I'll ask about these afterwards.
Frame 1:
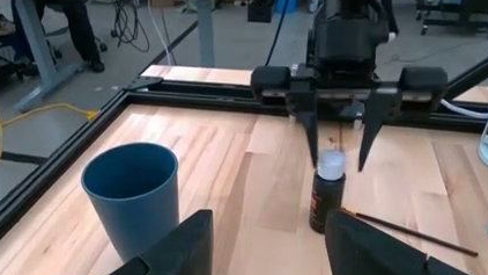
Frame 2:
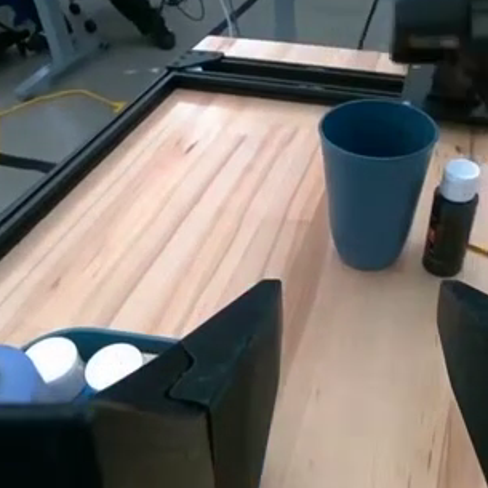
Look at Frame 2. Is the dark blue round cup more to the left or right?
right
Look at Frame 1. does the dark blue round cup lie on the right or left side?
left
